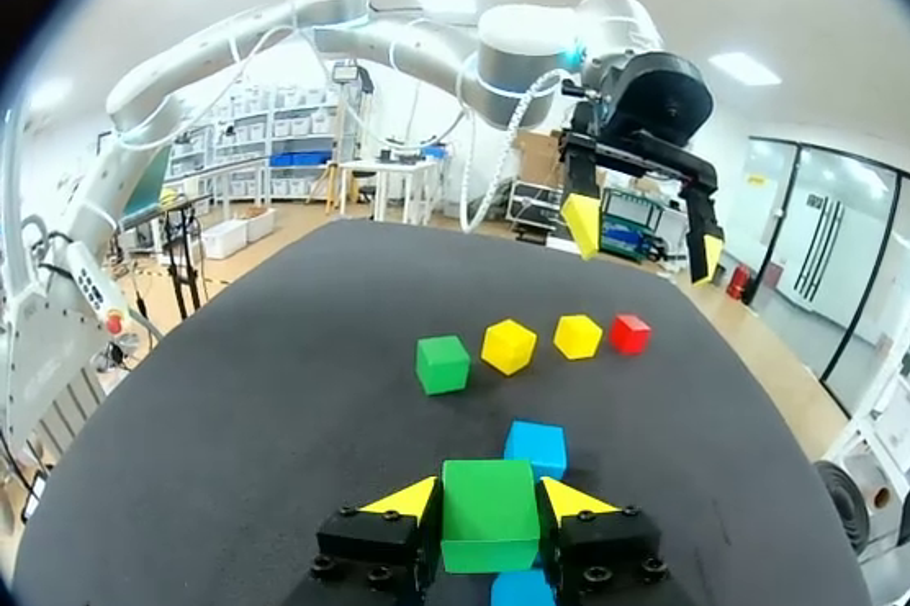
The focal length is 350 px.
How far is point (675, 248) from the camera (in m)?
4.12
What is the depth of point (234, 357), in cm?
22.7
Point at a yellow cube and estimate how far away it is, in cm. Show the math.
Position in the image: (508, 348)
Opposite edges: (484, 333), (530, 359)
Apparent size = √((530 - 484)² + (359 - 333)²) = 53 px
Real size ≈ 4.4 cm
Depth = focal length × real size / apparent size = 350 × 4.4 / 53 = 29.1 cm
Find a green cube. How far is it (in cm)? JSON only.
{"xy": [488, 495], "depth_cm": 9.8}
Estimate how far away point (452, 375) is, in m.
0.24
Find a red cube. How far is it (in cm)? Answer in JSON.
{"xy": [630, 334], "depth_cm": 33.9}
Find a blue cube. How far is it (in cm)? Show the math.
Position in the image: (536, 443)
Opposite edges: (506, 447), (566, 456)
Apparent size = √((566 - 506)² + (456 - 447)²) = 61 px
Real size ≈ 3.4 cm
Depth = focal length × real size / apparent size = 350 × 3.4 / 61 = 19.5 cm
